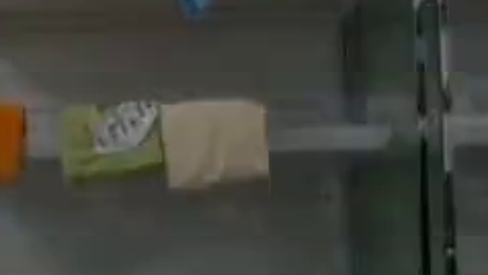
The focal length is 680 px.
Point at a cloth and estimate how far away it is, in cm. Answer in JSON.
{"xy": [214, 132], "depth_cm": 125.0}
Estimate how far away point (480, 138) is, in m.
1.180
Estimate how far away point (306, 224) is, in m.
1.600
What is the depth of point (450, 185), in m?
1.133
